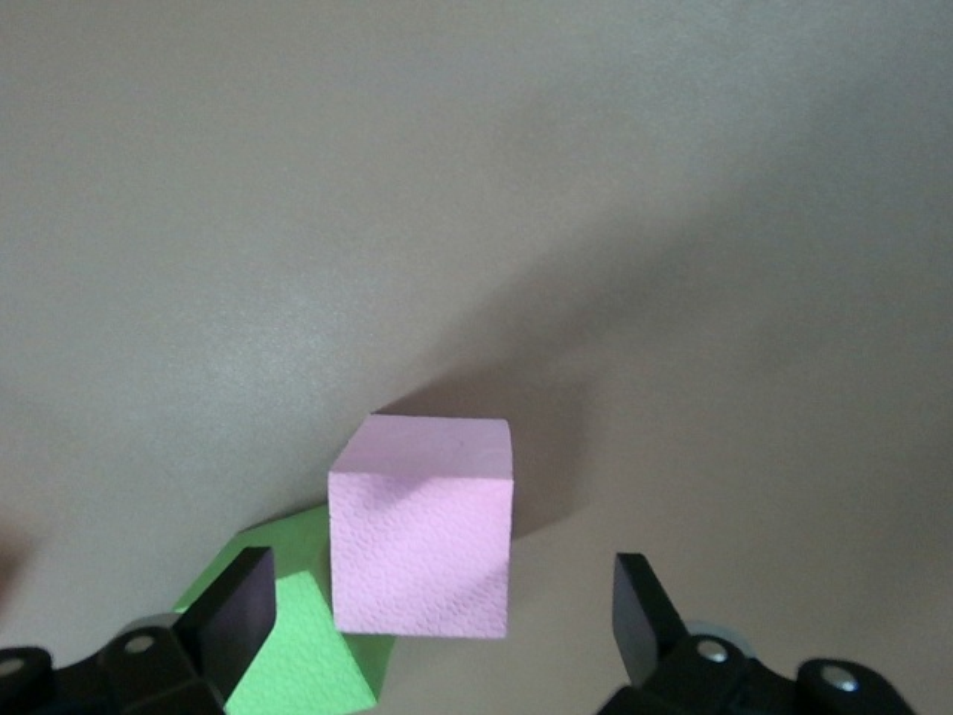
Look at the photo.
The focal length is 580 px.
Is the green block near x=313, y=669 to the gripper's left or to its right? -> left
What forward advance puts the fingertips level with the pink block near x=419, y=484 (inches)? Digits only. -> 1
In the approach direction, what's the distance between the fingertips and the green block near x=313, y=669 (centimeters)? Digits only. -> 4
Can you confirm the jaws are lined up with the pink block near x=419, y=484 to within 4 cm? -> Yes
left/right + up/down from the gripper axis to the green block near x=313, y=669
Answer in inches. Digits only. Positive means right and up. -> [-2, -2]
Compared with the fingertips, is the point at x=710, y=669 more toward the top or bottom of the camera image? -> Bottom
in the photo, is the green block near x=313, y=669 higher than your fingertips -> No
